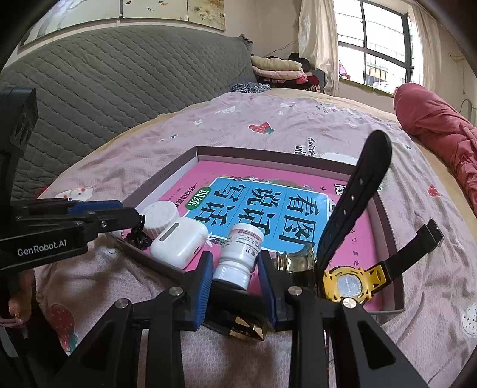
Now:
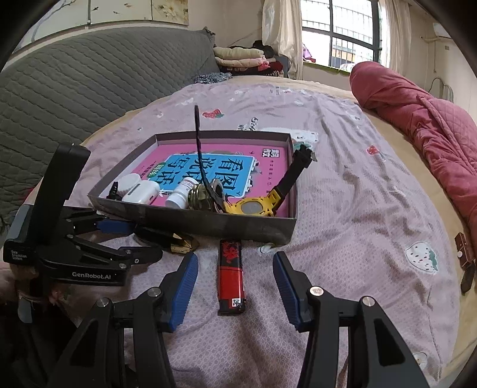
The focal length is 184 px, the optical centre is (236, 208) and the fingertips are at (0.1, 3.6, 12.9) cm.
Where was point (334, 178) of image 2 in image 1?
[411, 232]
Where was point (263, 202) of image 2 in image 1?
[363, 279]
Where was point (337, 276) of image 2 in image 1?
[416, 360]
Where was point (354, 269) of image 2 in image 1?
[427, 348]
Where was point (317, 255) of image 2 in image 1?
[403, 339]
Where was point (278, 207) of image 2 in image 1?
[378, 290]
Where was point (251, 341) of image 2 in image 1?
out of view
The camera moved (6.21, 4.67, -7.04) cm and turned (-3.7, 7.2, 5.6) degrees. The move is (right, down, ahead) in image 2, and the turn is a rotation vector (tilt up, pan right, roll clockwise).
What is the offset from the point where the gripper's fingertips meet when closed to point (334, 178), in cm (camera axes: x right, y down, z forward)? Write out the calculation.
Same point in image 1: (411, 232)
Lens distortion: too large to triangulate
Estimated depth ≈ 27.2 cm
Right of the camera ≈ 16.4 cm
Down from the camera ≈ -5.0 cm
From the fingertips = (right, down, depth) - fingertips = (16.4, -5.0, 27.2) - (0.1, 3.6, 12.9) = (16.3, -8.6, 14.3) cm
Would the fingertips close on that exact spot? no
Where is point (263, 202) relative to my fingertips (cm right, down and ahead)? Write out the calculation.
Same point in image 1: (363, 279)
Lens distortion: too large to triangulate
Estimated depth ≈ 19.8 cm
Right of the camera = (x - centre x) × depth / focal length = (263 - 236) × 19.8 / 184 = 2.9 cm
Down from the camera = (y - centre y) × depth / focal length = (202 - 208) × 19.8 / 184 = -0.6 cm
From the fingertips = (right, down, depth) - fingertips = (2.9, -0.6, 19.8) - (0.1, 3.6, 12.9) = (2.8, -4.2, 6.9) cm
Would the fingertips close on that exact spot? no
